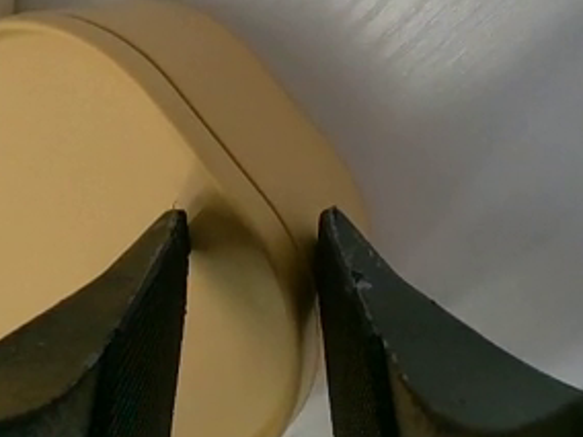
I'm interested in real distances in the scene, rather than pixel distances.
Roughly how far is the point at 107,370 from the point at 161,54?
0.08 m

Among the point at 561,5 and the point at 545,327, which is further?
the point at 545,327

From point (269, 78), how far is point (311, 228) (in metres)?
0.04

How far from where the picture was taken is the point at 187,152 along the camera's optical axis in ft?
0.47

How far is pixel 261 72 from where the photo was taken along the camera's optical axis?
0.18 meters

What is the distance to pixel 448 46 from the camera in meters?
0.17

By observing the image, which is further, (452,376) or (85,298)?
(85,298)

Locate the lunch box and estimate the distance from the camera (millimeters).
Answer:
(25, 214), 164 millimeters

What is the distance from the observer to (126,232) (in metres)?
0.15

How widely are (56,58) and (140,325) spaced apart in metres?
0.07

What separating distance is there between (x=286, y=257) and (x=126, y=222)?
0.108 ft

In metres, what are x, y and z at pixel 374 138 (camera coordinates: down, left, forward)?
(-0.018, -0.018, 0.179)

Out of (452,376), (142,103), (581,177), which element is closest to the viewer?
(452,376)

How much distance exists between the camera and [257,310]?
14.8cm

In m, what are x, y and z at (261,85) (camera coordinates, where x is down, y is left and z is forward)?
(-0.029, 0.006, 0.172)

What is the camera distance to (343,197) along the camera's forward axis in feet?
0.57

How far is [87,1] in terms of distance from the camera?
0.20 metres

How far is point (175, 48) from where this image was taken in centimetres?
15.6
